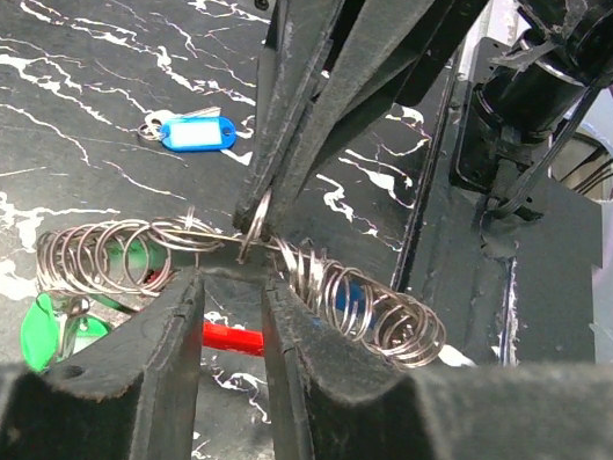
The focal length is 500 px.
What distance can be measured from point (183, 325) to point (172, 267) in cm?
6.3

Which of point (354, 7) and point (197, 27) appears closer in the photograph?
point (354, 7)

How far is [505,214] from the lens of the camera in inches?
13.91

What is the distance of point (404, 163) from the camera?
0.36 meters

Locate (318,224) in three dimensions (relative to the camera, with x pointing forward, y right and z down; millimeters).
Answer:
(307, 6, -4)

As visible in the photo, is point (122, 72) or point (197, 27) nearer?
point (122, 72)

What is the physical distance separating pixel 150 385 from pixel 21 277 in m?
0.20

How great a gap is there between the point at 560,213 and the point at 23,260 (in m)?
0.35

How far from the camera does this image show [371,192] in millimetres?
336

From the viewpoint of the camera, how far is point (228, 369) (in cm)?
24.0

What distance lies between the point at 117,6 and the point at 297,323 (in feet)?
1.15

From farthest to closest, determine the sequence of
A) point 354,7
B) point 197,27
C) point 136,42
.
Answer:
point 197,27 > point 136,42 > point 354,7

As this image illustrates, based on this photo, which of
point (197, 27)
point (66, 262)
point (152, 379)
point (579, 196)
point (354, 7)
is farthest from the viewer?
point (579, 196)

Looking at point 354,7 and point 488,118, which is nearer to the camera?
point 354,7

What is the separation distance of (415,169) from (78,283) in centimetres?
25.8

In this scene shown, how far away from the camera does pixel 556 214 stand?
382 mm

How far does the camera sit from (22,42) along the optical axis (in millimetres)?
311

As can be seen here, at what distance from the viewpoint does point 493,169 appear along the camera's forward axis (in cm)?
38.0

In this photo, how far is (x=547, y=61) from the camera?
1.198 feet

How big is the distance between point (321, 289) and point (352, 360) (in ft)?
0.25

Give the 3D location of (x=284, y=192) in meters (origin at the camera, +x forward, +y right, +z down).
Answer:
(0.138, -0.006, -0.010)

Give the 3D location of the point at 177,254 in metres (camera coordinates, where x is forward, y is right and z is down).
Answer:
(0.158, -0.042, 0.008)

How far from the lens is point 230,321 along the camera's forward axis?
25.4cm
